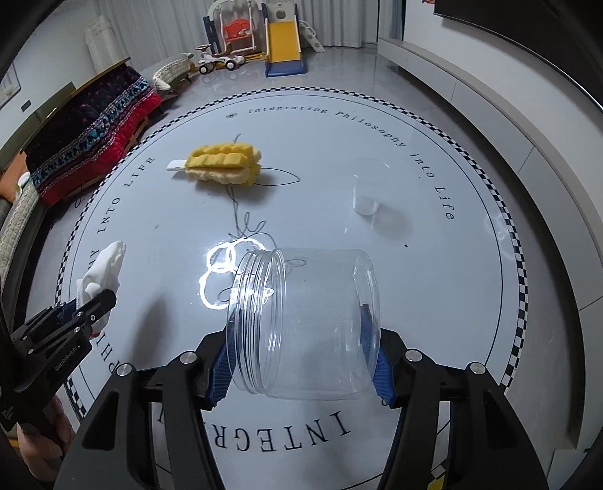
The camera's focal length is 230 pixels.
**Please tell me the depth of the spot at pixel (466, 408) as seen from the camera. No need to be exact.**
about 5 cm

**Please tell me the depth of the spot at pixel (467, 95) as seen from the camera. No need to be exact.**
about 79 cm

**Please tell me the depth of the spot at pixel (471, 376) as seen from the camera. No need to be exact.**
about 6 cm

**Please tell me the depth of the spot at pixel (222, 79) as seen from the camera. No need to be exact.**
about 178 cm

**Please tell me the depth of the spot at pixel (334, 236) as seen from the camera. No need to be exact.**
about 25 cm

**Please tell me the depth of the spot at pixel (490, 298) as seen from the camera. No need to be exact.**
about 20 cm

